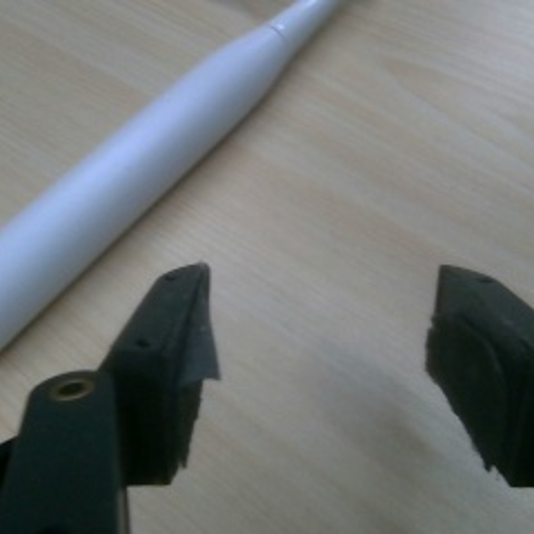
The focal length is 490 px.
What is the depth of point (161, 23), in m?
0.211
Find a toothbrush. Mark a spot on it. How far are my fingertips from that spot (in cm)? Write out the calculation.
Where the fingertips would meet: at (315, 295), depth ≈ 11.2 cm
Toothbrush: at (130, 167), depth ≈ 15.3 cm
Forward = object depth - fingertip depth = 15.3 - 11.2 = 4.1 cm
Right of the fingertips ≈ -5.5 cm
Down from the fingertips ≈ -3.8 cm
Distance = √(forward² + right² + down²) = √(4.1² + (-5.5)² + (-3.8)²) = 7.8 cm
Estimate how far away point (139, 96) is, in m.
0.193
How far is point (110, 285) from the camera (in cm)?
15.6
